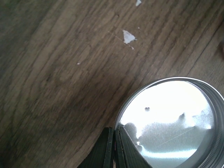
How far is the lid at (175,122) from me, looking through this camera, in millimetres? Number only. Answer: 104
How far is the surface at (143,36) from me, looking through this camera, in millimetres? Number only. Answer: 149
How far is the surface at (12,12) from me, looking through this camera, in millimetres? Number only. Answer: 134
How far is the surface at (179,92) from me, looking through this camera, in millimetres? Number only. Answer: 99
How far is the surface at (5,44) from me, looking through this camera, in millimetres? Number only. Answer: 134
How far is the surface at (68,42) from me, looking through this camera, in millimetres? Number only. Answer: 140
